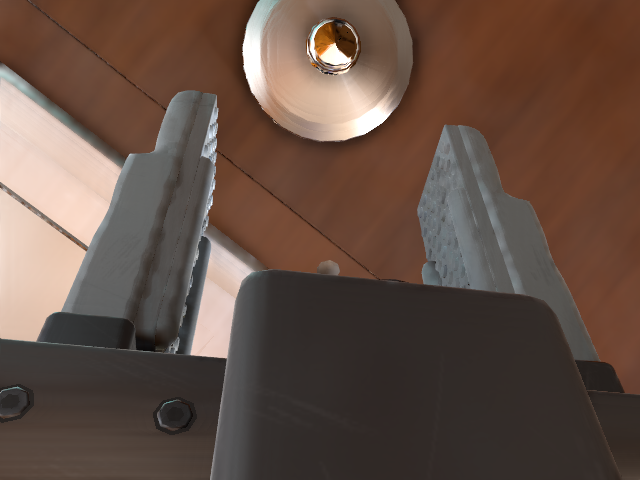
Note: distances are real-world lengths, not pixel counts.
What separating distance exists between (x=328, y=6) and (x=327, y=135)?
4.9 centimetres

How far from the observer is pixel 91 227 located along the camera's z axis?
0.239 metres

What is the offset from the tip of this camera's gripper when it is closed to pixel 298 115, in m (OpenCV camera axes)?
(-0.010, -0.027, 0.080)

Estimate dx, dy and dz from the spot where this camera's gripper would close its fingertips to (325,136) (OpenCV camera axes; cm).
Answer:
(0.1, -1.9, 8.3)

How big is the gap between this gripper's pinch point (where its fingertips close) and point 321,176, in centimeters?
9.0

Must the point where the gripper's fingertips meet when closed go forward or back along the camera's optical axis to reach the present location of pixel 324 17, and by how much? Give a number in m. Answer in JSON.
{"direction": "forward", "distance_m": 0.075}

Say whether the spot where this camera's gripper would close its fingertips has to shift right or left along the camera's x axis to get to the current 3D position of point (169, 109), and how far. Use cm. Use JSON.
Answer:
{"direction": "left", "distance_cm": 3.5}

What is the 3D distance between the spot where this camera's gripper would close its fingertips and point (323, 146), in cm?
9.0

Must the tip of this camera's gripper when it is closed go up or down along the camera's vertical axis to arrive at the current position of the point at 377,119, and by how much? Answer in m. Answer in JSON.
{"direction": "up", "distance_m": 0.026}

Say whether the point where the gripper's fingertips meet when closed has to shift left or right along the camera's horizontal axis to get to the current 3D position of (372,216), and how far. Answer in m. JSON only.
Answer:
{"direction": "right", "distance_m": 0.021}

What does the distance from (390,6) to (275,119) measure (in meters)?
0.063

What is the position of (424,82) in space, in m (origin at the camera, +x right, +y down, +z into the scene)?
(0.043, -0.064, 0.246)

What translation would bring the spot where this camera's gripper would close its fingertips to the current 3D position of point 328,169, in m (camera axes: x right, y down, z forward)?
(0.002, -0.007, 0.090)

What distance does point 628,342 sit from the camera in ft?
0.876

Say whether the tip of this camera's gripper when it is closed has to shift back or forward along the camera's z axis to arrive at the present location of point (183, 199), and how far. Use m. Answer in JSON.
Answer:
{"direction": "back", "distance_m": 0.044}

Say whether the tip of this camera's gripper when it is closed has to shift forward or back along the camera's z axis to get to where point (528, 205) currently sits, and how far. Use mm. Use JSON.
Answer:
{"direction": "back", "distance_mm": 29}

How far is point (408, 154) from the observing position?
24.9 centimetres

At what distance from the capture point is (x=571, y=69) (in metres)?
0.251

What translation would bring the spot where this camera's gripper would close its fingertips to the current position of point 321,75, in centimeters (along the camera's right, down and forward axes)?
(-0.1, -4.2, 7.7)

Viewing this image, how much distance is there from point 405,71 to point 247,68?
6.2 centimetres
